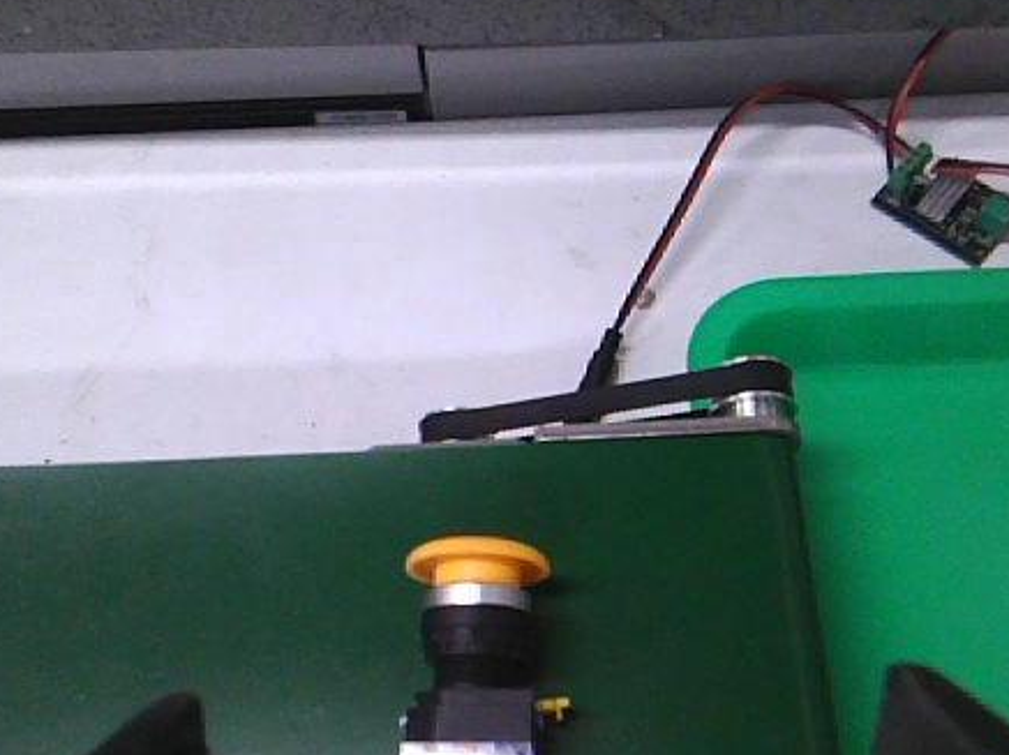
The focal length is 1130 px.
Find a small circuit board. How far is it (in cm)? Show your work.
Location: (950, 206)
Opposite edges: (892, 170), (1005, 239)
Span in the image = √((1005 − 892)² + (239 − 170)²) = 132 px
Actual span ≈ 5.0 cm
Distance = focal length × actual span ÷ span in the image = 1130 × 5.0 ÷ 132 = 42.8 cm
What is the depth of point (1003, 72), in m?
0.475
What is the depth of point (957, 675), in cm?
37.2
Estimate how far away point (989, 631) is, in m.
0.377
